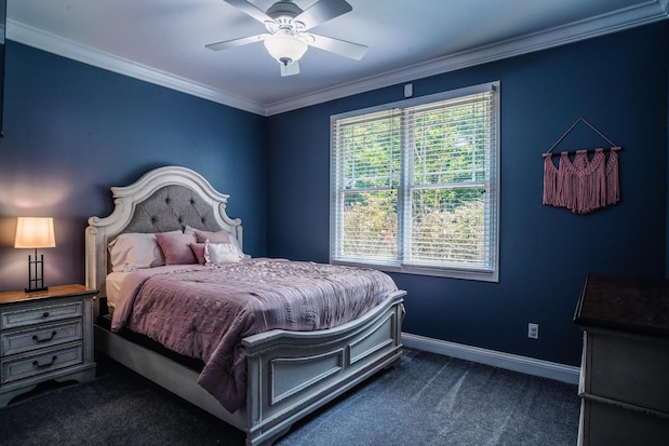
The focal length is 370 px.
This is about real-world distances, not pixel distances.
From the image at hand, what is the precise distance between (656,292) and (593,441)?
0.88 meters

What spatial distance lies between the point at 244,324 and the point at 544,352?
2.35 metres

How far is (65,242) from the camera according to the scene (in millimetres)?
3018

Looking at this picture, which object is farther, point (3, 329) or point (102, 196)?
point (102, 196)

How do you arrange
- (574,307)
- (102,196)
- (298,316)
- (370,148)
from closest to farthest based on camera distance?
(298,316) → (574,307) → (102,196) → (370,148)

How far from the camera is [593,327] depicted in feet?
3.62

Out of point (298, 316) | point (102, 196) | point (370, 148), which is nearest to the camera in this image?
point (298, 316)

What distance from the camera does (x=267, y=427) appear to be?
6.14 feet

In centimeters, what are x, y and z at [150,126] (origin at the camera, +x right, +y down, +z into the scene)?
(-181, -95, 360)

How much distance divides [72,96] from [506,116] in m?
3.60

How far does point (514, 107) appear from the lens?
2.99m

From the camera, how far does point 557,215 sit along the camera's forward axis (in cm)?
280

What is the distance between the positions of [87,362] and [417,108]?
11.3 feet

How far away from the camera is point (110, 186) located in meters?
3.30

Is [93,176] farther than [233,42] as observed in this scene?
Yes

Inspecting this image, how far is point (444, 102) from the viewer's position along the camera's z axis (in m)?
3.32

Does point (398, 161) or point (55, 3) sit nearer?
point (55, 3)

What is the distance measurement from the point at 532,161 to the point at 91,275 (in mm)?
3716

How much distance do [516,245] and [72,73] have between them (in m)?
3.93

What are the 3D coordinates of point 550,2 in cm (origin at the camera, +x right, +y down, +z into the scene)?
(143, -146, 244)

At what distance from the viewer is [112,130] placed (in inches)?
131

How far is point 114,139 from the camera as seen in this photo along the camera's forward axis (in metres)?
3.32

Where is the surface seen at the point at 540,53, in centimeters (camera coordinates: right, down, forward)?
(161, -132, 288)
